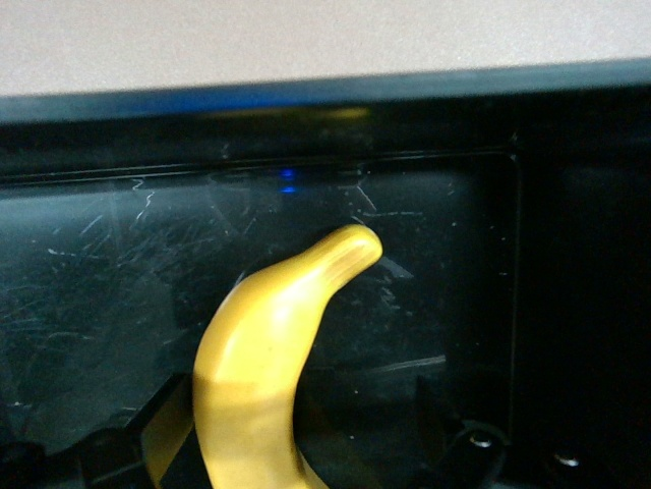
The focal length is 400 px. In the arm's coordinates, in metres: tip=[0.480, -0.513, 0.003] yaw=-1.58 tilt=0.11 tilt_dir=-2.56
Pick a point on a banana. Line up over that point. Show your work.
Banana: at (258, 336)
Where the gripper would land: (304, 388)
Gap right in the picture ≈ -0.014 m
Gap up in the picture ≈ 0.037 m
Picture right, in the arm's axes = (cos(yaw), sin(yaw)) = (cos(-1.58), sin(-1.58)) = (-0.009, -1.000)
Picture up, in the arm's axes = (-sin(yaw), cos(yaw)) = (1.000, -0.009)
Move = gap right × picture right + gap up × picture up = -0.014 × (-0.009, -1.000) + 0.037 × (1.000, -0.009) = (0.037, 0.014) m
Goal = tip + move = (0.480, -0.513) + (0.037, 0.014) = (0.517, -0.499) m
Length of the move = √(0.037² + 0.014²) = 0.040 m
Lined up before the move (within 0.02 m)? 0.040 ≥ 0.02, so no
